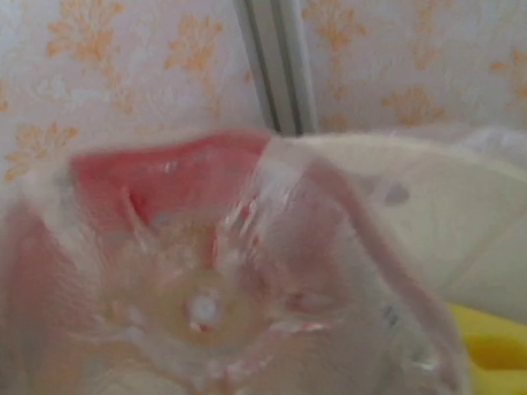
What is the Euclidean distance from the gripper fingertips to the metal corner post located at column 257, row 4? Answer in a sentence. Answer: The metal corner post located at column 257, row 4 lies roughly 11.5 inches from the fingertips.
